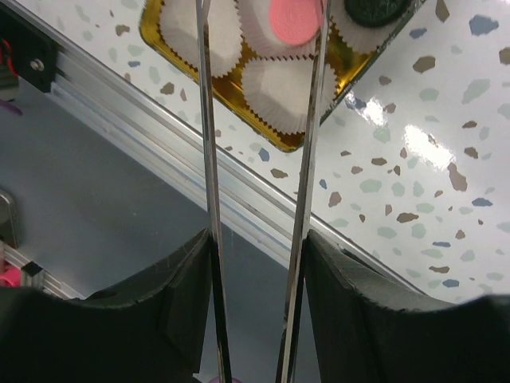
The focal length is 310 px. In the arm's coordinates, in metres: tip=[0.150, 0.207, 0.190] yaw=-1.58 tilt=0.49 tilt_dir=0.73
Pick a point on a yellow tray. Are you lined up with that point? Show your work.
Yellow tray: at (347, 63)
Going straight down, the gripper lands at: (326, 124)
Gap right in the image ≈ 0.016 m
Gap up in the image ≈ 0.059 m
Image right, in the arm's axes = (cos(yaw), sin(yaw)) = (cos(-1.58), sin(-1.58)) = (-0.009, -1.000)
Image up, in the arm's axes = (-sin(yaw), cos(yaw)) = (1.000, -0.009)
Move = gap right × image right + gap up × image up = 0.016 × (-0.009, -1.000) + 0.059 × (1.000, -0.009) = (0.059, -0.017) m
New position = tip + move = (0.150, 0.207) + (0.059, -0.017) = (0.209, 0.190) m
Distance to move = √(0.059² + (-0.017)²) = 0.061 m
Lined up (within 0.02 m)? 0.061 ≥ 0.02, so no
